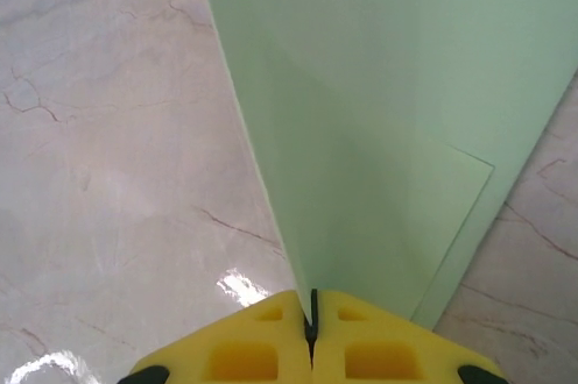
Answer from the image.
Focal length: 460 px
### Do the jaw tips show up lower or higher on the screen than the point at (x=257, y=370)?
higher

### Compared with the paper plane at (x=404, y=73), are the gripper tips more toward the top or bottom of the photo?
bottom

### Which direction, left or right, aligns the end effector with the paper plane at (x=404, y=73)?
right

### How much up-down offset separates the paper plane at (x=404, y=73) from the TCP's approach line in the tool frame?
up by 4.4 centimetres

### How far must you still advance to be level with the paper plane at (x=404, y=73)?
2.4 centimetres

